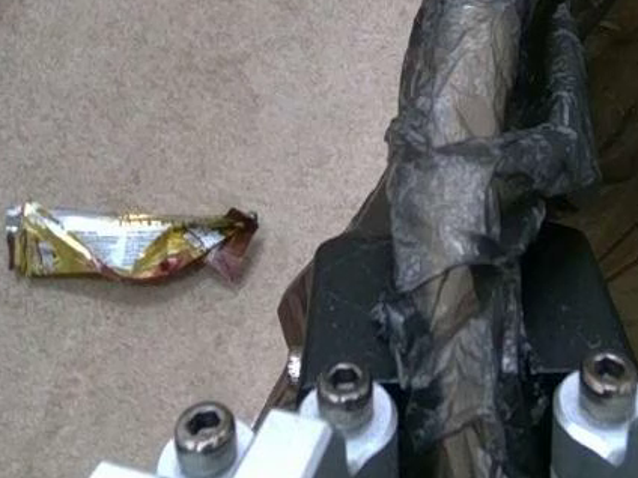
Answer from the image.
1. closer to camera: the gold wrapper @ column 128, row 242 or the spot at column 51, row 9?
The gold wrapper @ column 128, row 242 is nearer.
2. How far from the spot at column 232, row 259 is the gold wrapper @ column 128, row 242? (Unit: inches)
Looks like 3.1 in.
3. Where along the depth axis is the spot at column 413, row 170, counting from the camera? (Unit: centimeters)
12.5 cm, roughly.
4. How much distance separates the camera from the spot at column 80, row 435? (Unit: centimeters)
Depth: 52.6 cm.
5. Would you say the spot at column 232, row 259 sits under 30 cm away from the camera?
No.
